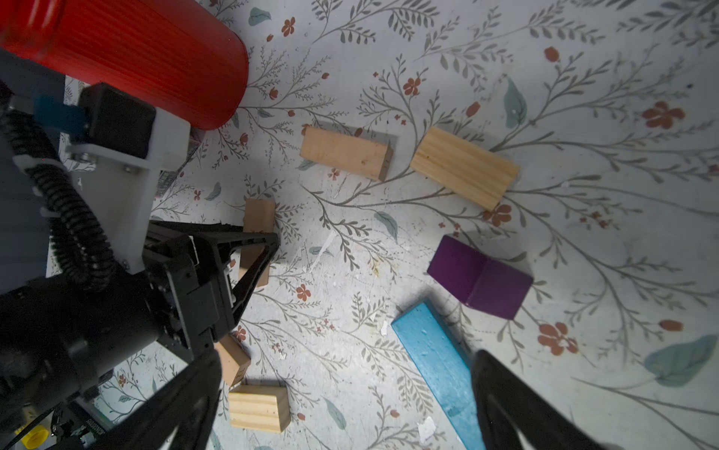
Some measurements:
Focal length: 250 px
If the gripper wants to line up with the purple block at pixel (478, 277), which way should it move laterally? right
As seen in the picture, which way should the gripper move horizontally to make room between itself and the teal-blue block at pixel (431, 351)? left
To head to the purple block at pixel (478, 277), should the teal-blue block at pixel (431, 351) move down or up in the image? up
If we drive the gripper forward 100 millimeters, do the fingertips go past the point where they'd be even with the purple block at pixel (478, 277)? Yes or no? Yes.
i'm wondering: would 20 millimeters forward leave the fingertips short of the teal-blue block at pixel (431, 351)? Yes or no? Yes.
